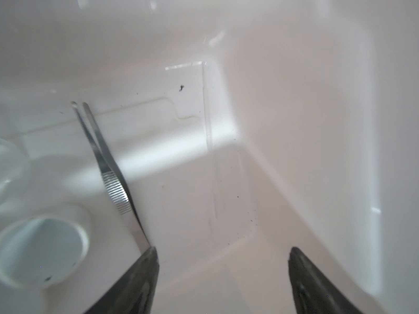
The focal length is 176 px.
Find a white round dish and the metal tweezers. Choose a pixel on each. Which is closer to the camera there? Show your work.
White round dish: at (39, 250), depth ≈ 11.0 cm
Metal tweezers: at (110, 174), depth ≈ 14.3 cm
Compare the depths: 11.0 < 14.3
Closer: white round dish
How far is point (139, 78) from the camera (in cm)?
14.1
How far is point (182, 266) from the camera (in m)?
0.178
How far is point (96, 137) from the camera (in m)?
0.137
